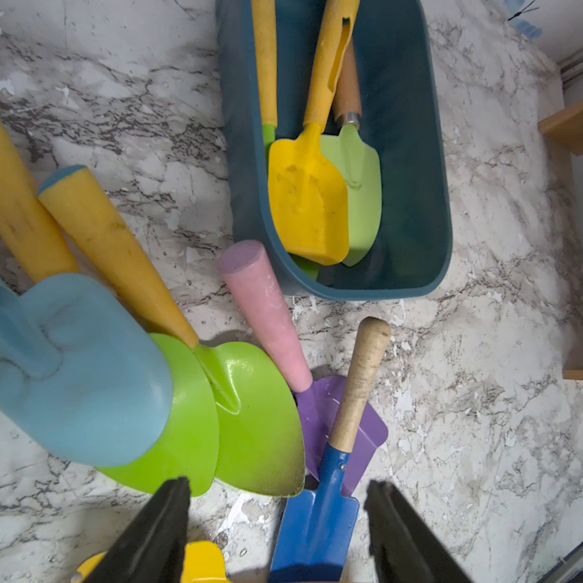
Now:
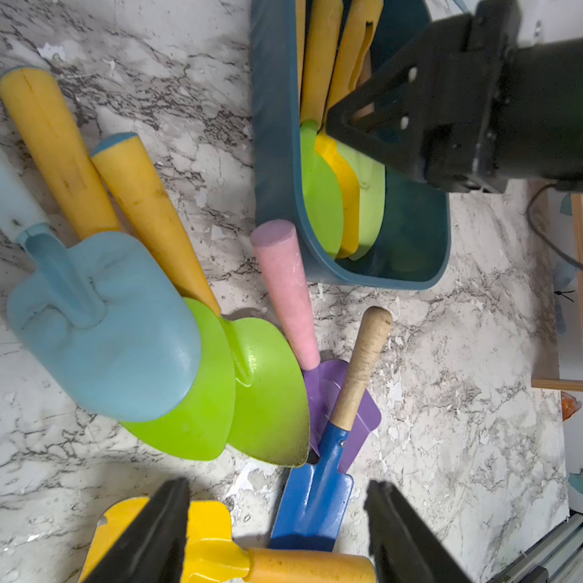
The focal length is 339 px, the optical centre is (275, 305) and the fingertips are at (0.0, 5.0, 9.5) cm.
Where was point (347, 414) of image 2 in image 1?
[346, 435]
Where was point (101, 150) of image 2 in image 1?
[45, 189]
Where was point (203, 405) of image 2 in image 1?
[183, 441]
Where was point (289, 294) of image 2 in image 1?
[266, 318]
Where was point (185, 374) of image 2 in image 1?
[159, 412]
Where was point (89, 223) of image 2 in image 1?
[40, 268]
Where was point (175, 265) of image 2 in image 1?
[139, 299]
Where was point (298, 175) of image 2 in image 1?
[264, 192]
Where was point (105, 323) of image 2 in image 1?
[63, 371]
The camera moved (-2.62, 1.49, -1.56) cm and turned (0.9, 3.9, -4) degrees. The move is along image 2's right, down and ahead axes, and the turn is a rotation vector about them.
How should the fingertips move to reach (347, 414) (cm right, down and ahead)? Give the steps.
Same point in image 1: (346, 435)
Lens distortion: small
Without the rotation = (346, 435) rotated by (-0.9, -3.9, 4) degrees = (313, 444)
Disparity in x = 313 - 347 = -34 px
Pixels from centre = 313 - 275 = 38 px
Depth = (focal length × move right - pixels from centre × move ahead) / disparity = (339 × (-2.62) - 38 × (-1.56)) / (-34) = (-888.18 - (-59.28)) / (-34) = -828.9 / (-34) = 24.4 cm
Right of the camera ≈ 5.2 cm
Down from the camera ≈ 7.4 cm
From the fingertips = (right, down, depth) - fingertips = (5.2, 7.4, 24.4) - (0.0, 5.0, 9.5) = (5.2, 2.4, 14.9) cm
Would the fingertips close on that exact spot? no
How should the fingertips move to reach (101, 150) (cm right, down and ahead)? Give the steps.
Same point in image 1: (45, 189)
Lens distortion: small
Without the rotation = (45, 189) rotated by (-0.9, -3.9, 4) degrees = (20, 172)
Disparity in x = 20 - 101 = -81 px
Pixels from centre = 20 - 275 = -255 px
Depth = (focal length × move right - pixels from centre × move ahead) / disparity = (339 × (-2.62) - (-255) × (-1.56)) / (-81) = (-888.18 - 397.8) / (-81) = -1285.98 / (-81) = 15.9 cm
Right of the camera ≈ -8.2 cm
Down from the camera ≈ -6.8 cm
From the fingertips = (right, down, depth) - fingertips = (-8.2, -6.8, 15.9) - (0.0, 5.0, 9.5) = (-8.2, -11.8, 6.4) cm
Would the fingertips close on that exact spot? no
